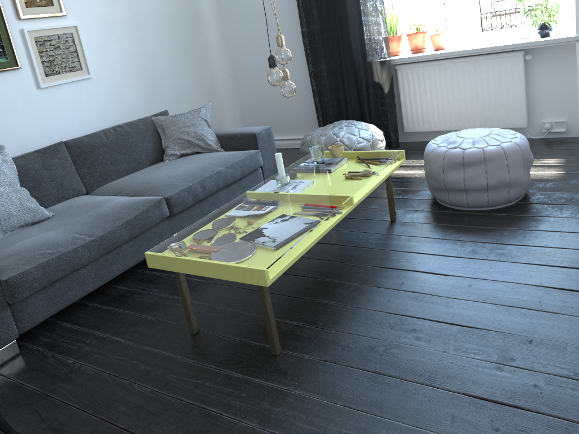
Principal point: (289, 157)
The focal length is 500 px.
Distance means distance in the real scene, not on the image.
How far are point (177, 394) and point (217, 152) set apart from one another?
2164 millimetres

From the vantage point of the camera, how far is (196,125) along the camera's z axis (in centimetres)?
375

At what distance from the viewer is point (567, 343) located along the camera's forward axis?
166 centimetres

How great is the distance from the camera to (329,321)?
2.02m

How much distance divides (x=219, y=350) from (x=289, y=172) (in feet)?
33.8

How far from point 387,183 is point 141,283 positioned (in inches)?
57.1

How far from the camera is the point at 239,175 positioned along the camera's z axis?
340 cm

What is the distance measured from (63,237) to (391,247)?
5.39ft

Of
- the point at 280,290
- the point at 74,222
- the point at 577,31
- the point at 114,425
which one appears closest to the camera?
the point at 114,425

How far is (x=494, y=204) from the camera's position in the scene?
2767mm

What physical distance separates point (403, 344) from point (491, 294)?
471 mm

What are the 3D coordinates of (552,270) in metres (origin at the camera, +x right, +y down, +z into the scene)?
(1.11, 0.47, 2.10)

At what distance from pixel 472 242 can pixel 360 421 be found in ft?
4.07

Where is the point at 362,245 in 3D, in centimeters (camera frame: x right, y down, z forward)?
(38, 47, 264)

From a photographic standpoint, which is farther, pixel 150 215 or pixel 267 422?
pixel 150 215

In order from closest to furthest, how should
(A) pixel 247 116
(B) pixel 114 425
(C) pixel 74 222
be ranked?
(B) pixel 114 425, (C) pixel 74 222, (A) pixel 247 116

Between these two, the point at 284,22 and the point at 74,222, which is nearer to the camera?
the point at 74,222

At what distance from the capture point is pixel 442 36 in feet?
13.6

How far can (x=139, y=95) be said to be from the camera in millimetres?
4186

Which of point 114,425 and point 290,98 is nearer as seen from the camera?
point 114,425

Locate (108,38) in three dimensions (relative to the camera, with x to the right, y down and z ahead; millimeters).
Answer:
(-1428, -946, 3936)

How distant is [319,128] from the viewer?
404cm

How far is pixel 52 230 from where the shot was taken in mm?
2560
